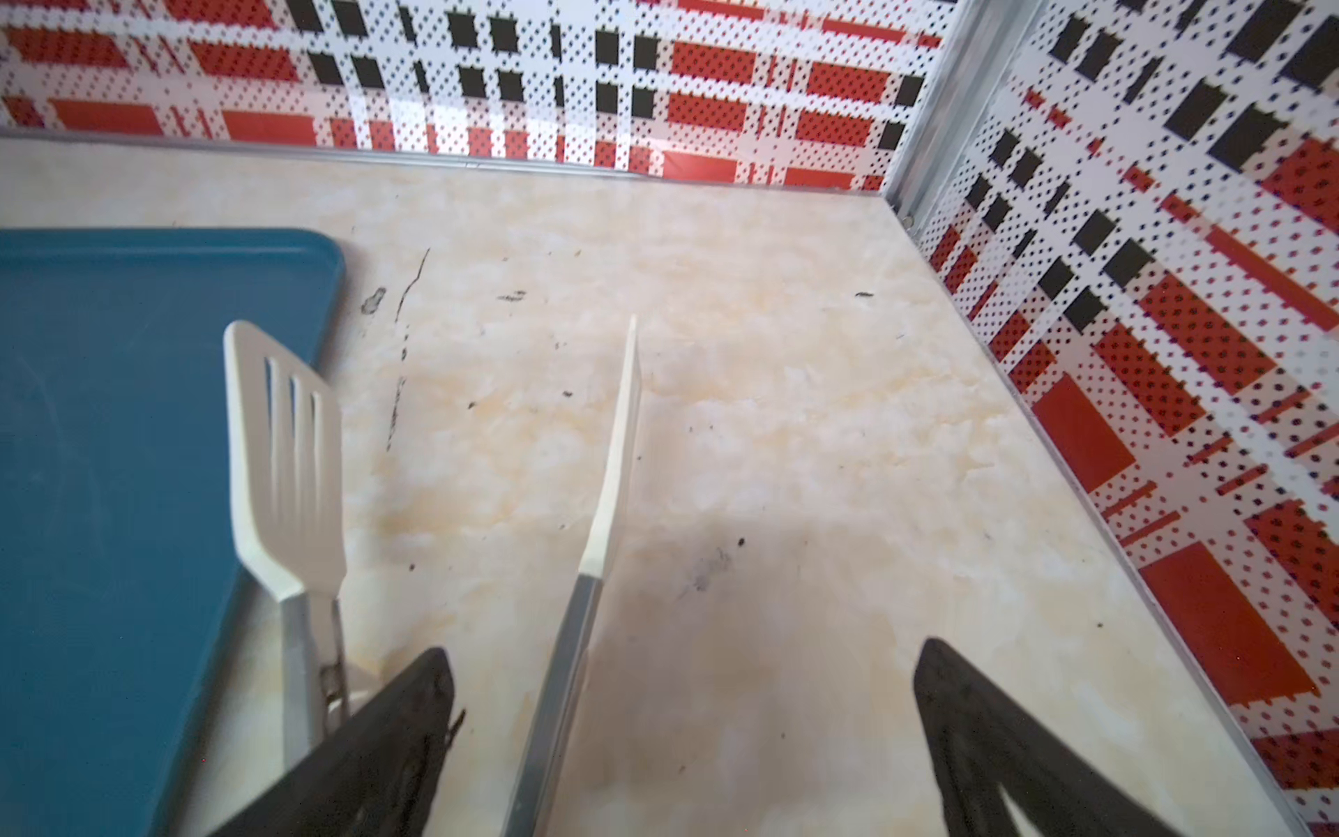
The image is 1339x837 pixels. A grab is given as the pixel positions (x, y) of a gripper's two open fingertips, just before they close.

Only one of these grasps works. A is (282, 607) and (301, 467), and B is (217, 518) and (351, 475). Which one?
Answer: B

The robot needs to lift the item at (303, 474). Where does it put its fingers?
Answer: [[229, 543], [353, 507]]

